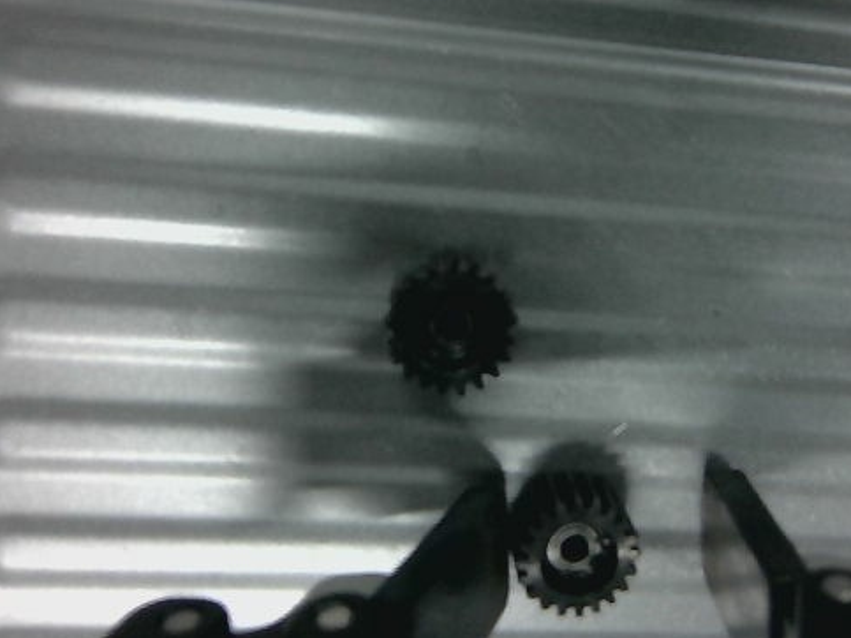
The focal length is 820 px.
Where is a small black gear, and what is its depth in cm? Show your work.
Pixel: (451, 321)
Opposite edges: (405, 276), (491, 375)
Apparent span = √((491 − 405)² + (375 − 276)²) = 131 px
Actual span ≈ 2.1 cm
Depth = focal length × actual span / apparent span = 820 × 2.1 / 131 = 13.1 cm
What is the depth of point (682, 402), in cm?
14.9
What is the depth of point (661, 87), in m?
0.142
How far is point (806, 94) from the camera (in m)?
0.145
